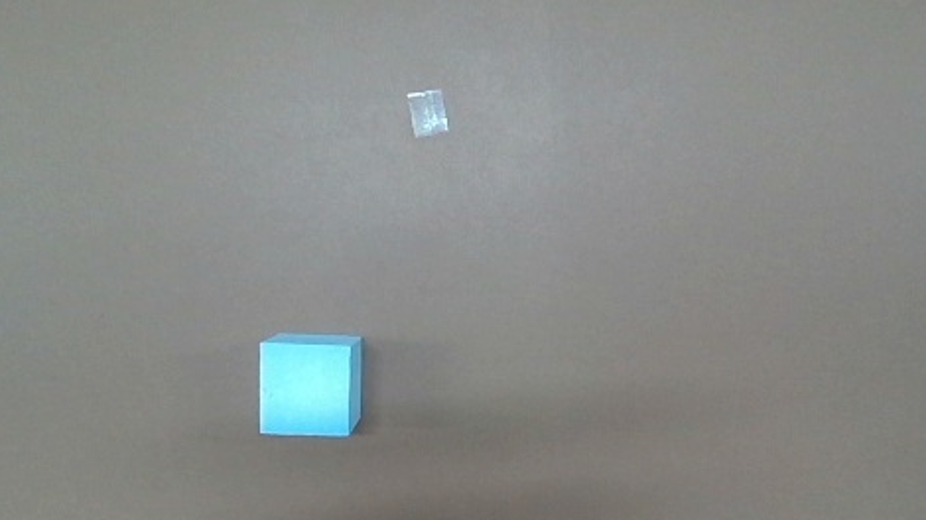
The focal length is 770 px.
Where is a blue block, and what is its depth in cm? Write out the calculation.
Location: (312, 387)
Endpoints: (259, 386), (361, 386)
Apparent size = 361 - 259 = 102 px
Physical size: about 6.6 cm
Distance = focal length * physical size / apparent size = 770 * 6.6 / 102 = 49.8 cm
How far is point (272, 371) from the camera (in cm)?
49.3
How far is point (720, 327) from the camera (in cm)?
56.0
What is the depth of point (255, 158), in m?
0.530
